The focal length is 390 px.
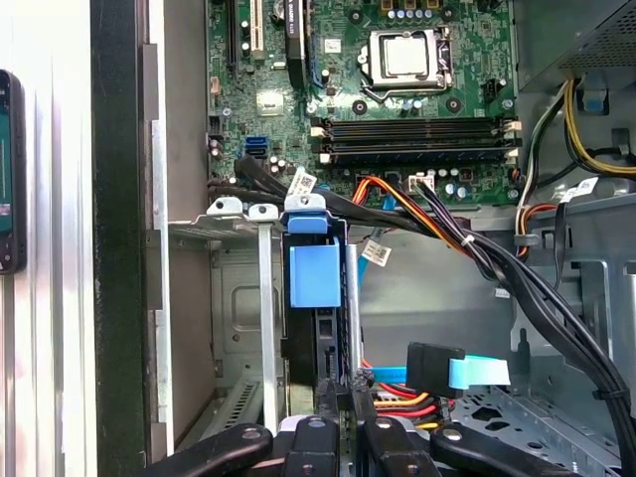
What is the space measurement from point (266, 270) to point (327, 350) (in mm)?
43

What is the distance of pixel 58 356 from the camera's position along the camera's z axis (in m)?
0.321

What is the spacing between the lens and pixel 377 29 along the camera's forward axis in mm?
314

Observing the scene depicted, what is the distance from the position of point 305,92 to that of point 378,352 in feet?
0.712

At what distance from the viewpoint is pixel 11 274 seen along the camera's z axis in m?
0.321

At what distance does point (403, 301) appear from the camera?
324mm

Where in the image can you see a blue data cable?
(479, 373)

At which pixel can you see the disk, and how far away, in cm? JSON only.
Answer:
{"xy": [316, 275], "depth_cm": 16.7}

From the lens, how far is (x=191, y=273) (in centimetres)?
26.6

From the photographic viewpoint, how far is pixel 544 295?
9.03 inches

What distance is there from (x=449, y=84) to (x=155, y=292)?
0.893ft

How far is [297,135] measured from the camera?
1.016ft

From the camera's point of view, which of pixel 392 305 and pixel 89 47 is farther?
pixel 392 305

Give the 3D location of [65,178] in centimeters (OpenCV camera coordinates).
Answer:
(-21.1, -5.4, 32.5)

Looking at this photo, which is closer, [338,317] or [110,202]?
[110,202]

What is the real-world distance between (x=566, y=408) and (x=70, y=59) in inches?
18.42

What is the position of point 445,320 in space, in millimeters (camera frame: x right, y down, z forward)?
(105, 64, 324)

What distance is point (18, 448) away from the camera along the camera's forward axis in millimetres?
320

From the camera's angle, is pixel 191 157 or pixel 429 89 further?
pixel 429 89
